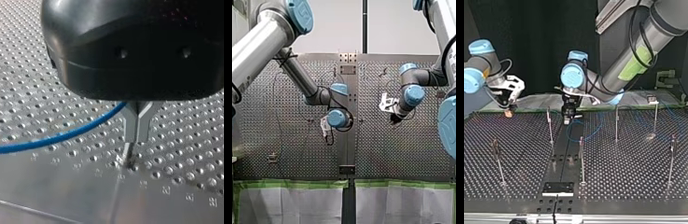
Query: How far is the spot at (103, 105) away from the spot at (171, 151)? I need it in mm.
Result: 100 mm
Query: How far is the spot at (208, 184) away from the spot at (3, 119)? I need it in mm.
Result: 208 mm
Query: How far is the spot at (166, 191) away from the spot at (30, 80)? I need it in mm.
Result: 223 mm
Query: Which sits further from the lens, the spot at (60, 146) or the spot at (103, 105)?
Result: The spot at (103, 105)
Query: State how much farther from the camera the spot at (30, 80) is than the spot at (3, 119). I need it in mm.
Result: 75 mm
